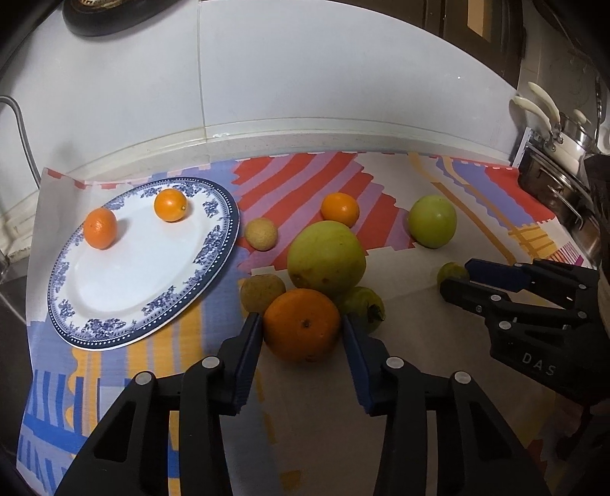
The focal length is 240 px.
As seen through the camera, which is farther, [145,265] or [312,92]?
[312,92]

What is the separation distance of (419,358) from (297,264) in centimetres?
9.9

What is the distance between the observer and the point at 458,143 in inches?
13.81

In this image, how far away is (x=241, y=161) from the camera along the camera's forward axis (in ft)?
0.928

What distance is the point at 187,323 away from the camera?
13.7 centimetres

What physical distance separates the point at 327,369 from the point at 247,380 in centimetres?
5.9

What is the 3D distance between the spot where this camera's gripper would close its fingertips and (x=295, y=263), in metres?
0.033

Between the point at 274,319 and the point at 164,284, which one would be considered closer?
the point at 274,319

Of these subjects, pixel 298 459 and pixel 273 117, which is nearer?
pixel 298 459

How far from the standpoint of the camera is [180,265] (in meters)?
0.166

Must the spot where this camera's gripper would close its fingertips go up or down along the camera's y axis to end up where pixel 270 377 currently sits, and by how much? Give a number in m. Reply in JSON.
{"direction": "down", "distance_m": 0.031}

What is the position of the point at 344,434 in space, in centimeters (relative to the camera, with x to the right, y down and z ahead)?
(2.2, 9.2, 9.7)

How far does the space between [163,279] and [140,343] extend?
5.4 cm

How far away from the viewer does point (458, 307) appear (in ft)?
0.505

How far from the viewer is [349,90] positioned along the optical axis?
260 mm

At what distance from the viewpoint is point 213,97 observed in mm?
227

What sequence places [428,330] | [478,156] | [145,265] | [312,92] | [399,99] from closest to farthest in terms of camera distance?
[428,330]
[145,265]
[312,92]
[399,99]
[478,156]

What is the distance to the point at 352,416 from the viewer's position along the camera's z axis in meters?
0.104

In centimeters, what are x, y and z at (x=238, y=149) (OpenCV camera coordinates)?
(-8.4, -14.4, 27.6)

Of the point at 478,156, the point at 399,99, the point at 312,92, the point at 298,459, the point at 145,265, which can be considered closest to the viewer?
the point at 298,459

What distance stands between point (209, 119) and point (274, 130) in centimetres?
9.0

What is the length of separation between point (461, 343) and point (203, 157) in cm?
34.1

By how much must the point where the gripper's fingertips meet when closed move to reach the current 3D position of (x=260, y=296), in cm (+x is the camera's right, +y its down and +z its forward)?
(-2.4, -1.3, 0.3)

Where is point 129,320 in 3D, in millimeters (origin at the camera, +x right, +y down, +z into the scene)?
(-116, 41, 122)

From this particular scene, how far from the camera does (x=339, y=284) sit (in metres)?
0.131

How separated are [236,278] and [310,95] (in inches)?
10.11

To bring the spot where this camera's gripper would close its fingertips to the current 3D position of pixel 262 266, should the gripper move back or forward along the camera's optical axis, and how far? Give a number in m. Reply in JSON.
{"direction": "forward", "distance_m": 0.045}
